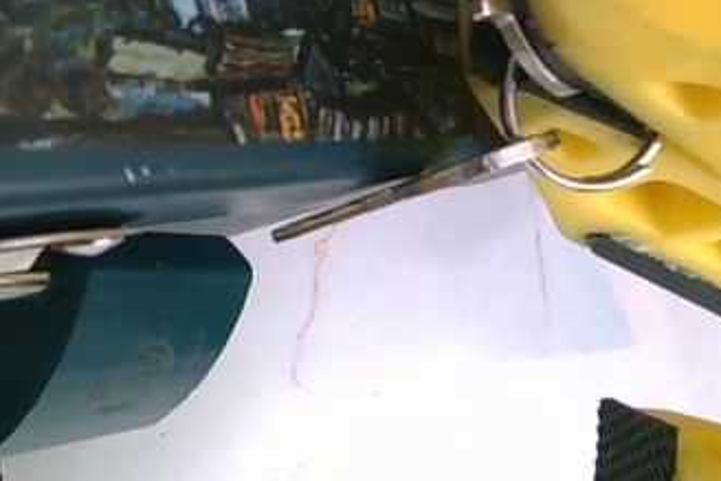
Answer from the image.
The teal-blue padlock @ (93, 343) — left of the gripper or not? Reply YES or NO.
YES.
